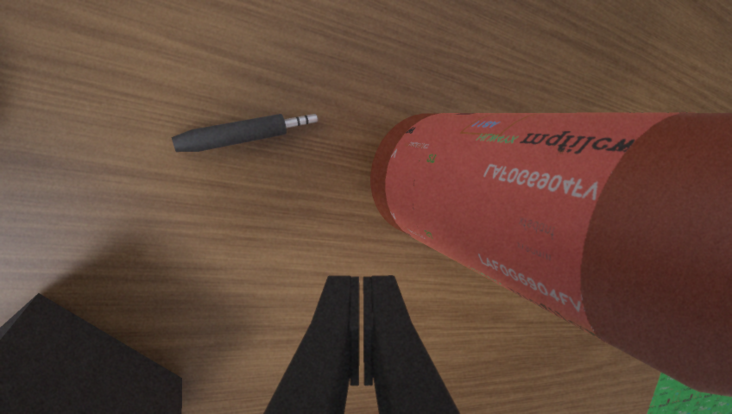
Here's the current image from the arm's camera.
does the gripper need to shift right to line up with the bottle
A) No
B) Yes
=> B) Yes
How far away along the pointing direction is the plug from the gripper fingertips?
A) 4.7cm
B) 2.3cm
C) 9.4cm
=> A) 4.7cm
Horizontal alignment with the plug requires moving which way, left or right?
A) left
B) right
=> A) left
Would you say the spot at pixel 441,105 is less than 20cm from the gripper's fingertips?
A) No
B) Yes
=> B) Yes
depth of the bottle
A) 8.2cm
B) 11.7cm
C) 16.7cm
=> A) 8.2cm
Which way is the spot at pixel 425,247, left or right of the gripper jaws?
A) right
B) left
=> A) right
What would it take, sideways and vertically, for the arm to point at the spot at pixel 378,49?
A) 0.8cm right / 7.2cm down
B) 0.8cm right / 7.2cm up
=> B) 0.8cm right / 7.2cm up
